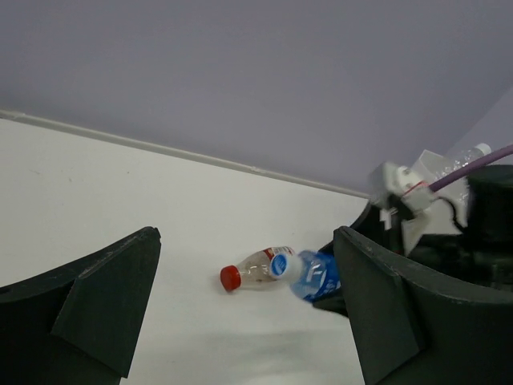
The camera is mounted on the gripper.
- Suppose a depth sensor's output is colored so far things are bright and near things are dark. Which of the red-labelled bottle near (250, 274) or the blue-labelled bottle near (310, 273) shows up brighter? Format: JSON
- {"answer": "the red-labelled bottle"}
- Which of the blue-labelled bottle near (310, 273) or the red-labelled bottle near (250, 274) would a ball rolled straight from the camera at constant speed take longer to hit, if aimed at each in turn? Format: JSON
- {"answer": "the red-labelled bottle"}
